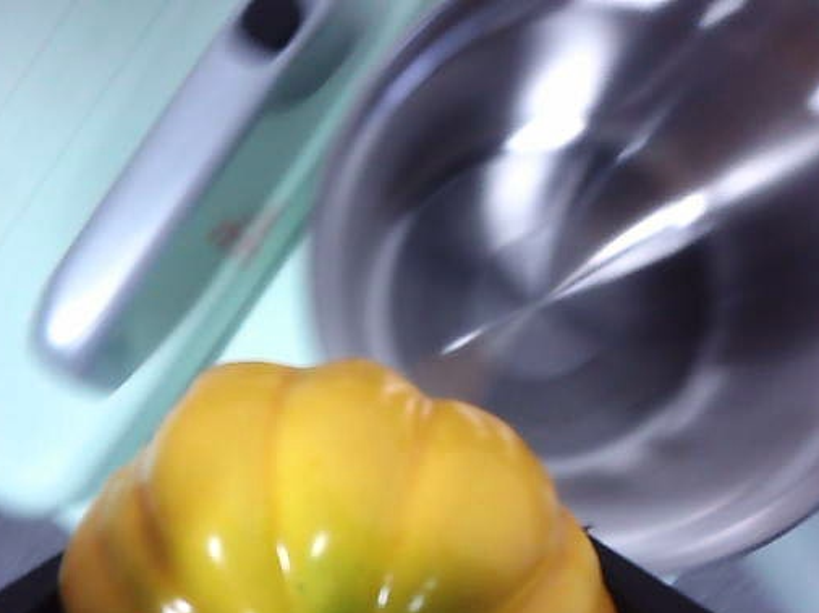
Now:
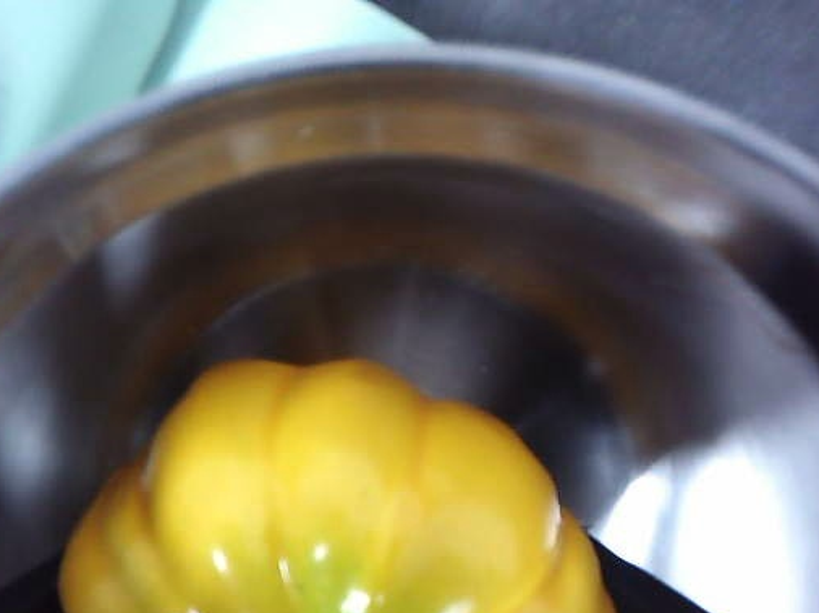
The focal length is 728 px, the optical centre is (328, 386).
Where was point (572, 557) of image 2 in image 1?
on the gripper
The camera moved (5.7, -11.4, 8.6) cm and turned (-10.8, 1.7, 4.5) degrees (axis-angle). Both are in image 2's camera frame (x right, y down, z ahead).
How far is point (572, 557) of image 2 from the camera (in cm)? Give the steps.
Same point in image 1: it moves with the camera, so can't triangulate
Estimated depth ≈ 8.8 cm
